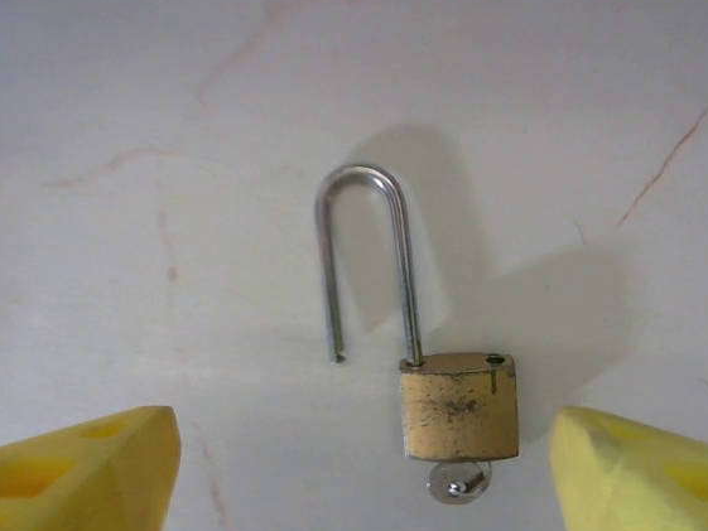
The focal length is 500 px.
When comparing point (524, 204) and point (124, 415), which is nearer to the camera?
point (124, 415)

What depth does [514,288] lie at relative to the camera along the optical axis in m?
0.131

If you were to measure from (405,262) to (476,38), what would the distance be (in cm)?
5.9

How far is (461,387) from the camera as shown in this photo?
12.8cm

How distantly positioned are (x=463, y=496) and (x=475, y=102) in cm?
11.0

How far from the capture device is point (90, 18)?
13.0 centimetres

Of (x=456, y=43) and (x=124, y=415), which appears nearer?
(x=124, y=415)

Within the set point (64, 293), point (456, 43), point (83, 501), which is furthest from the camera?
point (64, 293)

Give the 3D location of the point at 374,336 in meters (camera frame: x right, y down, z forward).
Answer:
(0.006, 0.020, 0.139)

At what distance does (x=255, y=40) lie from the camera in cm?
12.6

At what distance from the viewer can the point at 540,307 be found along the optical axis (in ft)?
0.431

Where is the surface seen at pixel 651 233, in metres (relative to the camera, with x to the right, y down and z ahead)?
(0.075, -0.008, 0.124)

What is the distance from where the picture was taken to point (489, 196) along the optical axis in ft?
0.416

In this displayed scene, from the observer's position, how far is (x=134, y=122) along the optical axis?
0.135 metres

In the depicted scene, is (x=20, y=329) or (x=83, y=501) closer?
(x=83, y=501)

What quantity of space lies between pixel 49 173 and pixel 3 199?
0.018 meters

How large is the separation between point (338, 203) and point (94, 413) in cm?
10.4

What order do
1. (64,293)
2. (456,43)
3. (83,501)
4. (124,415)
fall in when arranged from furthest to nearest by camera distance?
(64,293)
(456,43)
(124,415)
(83,501)

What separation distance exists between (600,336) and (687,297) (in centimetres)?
2.3

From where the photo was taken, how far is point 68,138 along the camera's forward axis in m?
0.138

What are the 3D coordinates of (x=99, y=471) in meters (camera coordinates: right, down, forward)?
(-0.036, 0.029, 0.070)

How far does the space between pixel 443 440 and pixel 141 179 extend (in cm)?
10.9

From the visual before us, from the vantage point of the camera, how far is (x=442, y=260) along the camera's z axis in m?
0.132
